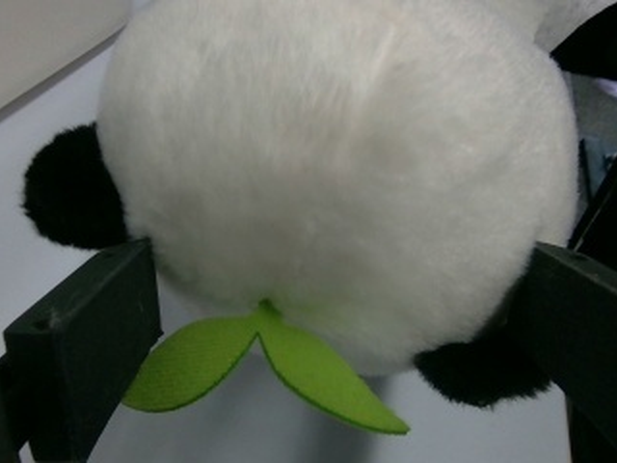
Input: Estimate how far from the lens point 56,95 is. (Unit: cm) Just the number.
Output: 25.8
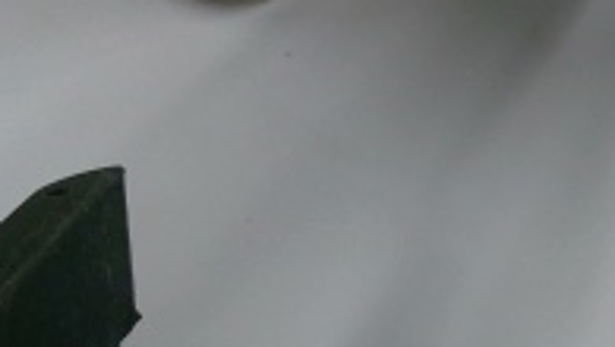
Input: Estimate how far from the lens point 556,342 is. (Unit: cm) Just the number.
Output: 20.2
